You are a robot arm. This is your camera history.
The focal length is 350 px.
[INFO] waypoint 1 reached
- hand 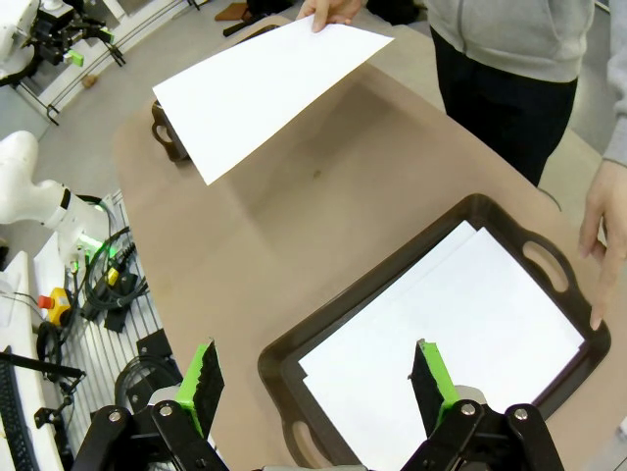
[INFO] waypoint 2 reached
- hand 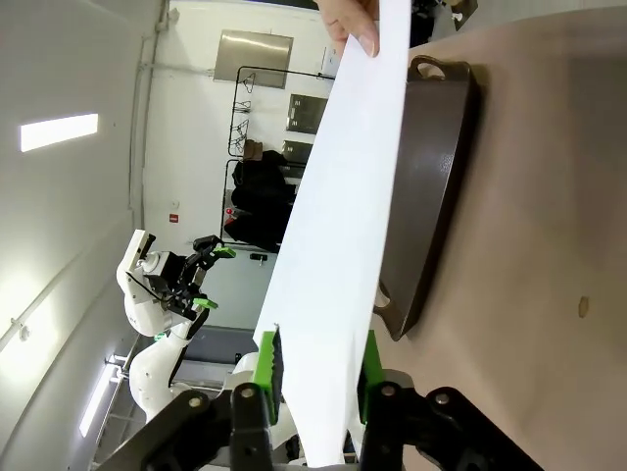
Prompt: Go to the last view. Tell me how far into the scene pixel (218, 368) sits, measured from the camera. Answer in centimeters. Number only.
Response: 463.0

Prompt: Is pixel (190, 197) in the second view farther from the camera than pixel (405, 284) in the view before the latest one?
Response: yes

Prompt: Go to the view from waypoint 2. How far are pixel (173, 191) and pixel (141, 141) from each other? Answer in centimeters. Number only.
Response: 75.8

